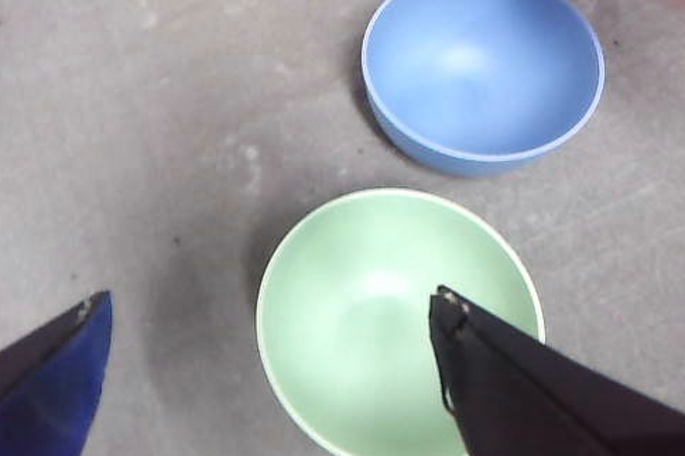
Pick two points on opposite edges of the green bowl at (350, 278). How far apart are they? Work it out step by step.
Physical size ≈ 15.1 cm
Edge pixels: (318, 442), (462, 209)
Size in the image = √((462 - 318)² + (442 - 209)²) = 274 px
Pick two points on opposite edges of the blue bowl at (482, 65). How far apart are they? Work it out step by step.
Physical size ≈ 15.2 cm
Edge pixels: (373, 110), (588, 24)
Size in the image = √((588 - 373)² + (110 - 24)²) = 232 px
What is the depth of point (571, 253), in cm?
42.6
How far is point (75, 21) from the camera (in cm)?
55.7
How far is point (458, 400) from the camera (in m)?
0.12
